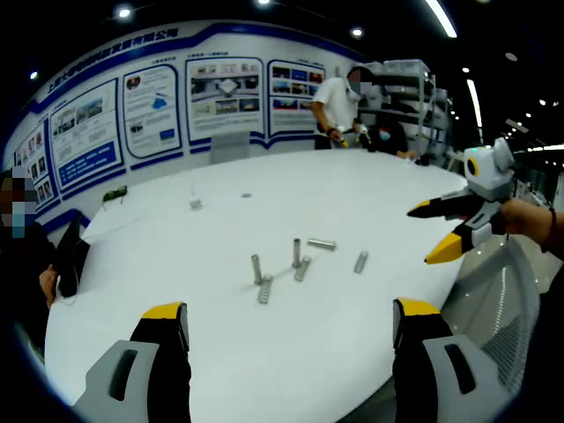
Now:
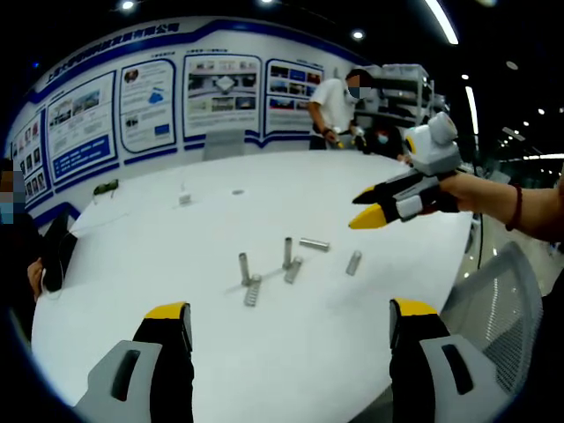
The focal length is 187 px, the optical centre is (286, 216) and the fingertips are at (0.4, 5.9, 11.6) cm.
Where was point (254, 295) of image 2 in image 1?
[266, 293]
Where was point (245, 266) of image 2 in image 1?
[257, 267]
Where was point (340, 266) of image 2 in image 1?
[348, 265]
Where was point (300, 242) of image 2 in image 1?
[308, 242]
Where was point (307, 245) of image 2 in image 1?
[314, 245]
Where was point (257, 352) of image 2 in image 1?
[269, 346]
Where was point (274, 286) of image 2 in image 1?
[285, 285]
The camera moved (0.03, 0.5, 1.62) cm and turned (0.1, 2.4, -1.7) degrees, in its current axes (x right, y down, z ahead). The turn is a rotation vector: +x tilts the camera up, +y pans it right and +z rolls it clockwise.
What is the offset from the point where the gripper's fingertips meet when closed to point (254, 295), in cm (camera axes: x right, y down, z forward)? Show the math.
Same point in image 1: (266, 293)
Lens distortion: small
Without the rotation = (266, 293) rotated by (-0.1, -2.4, 1.7) degrees = (256, 293)
Disparity in x = 256 − 254 = 2 px, too small to triangulate
Estimated depth ≈ 25.5 cm
Right of the camera ≈ -4.8 cm
Down from the camera ≈ 11.6 cm
Offset = (right, down, depth) − fingertips = (-4.8, 11.6, 25.5) − (0.4, 5.9, 11.6) = (-5.2, 5.7, 13.9) cm
Is that point where the fingertips would close? no
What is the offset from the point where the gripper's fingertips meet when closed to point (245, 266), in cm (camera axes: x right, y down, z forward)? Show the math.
Same point in image 1: (257, 267)
Lens distortion: small
Without the rotation = (257, 267) rotated by (-0.1, -2.4, 1.7) degrees = (247, 267)
Disparity in x = 247 − 245 = 2 px, too small to triangulate
Estimated depth ≈ 25.0 cm
Right of the camera ≈ -5.8 cm
Down from the camera ≈ 7.0 cm
Offset = (right, down, depth) − fingertips = (-5.8, 7.0, 25.0) − (0.4, 5.9, 11.6) = (-6.2, 1.1, 13.4) cm
Is that point where the fingertips would close? no
